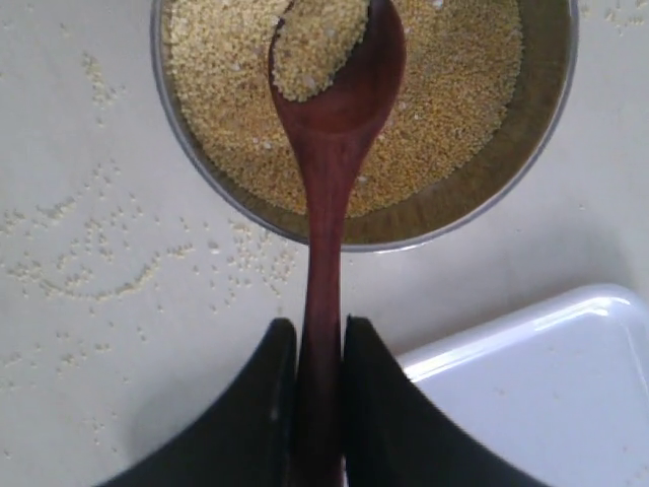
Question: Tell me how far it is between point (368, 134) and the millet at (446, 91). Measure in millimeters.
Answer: 84 millimeters

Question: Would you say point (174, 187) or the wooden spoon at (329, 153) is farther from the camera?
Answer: point (174, 187)

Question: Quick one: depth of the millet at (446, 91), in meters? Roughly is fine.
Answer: 0.19 meters

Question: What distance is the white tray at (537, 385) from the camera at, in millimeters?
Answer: 250 millimeters

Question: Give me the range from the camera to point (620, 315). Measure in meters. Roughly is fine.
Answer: 0.25 meters

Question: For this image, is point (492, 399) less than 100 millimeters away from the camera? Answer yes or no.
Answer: no

